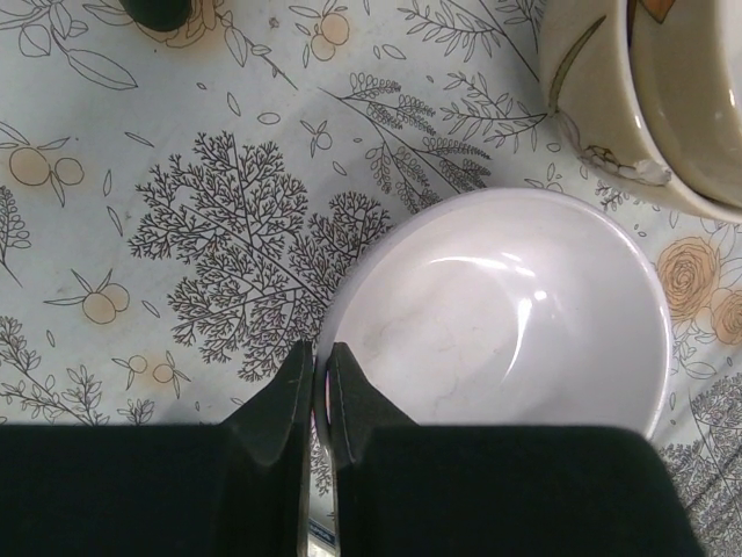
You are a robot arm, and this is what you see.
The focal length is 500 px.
Input: Point to a white bowl, then give the depth in centimetres. (Use "None" if it's out of view.)
Output: [499, 308], 17.2 centimetres
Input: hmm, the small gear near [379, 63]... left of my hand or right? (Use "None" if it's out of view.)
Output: None
